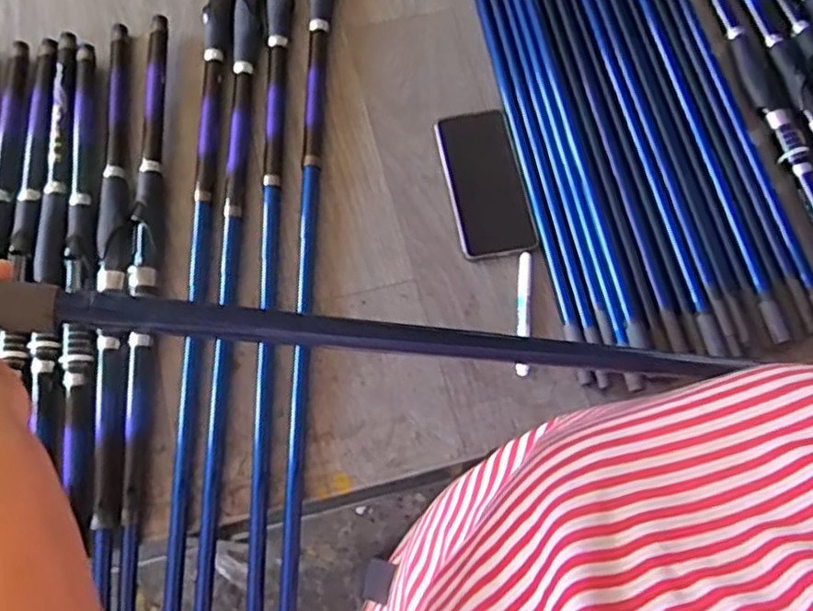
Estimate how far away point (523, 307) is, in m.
0.655
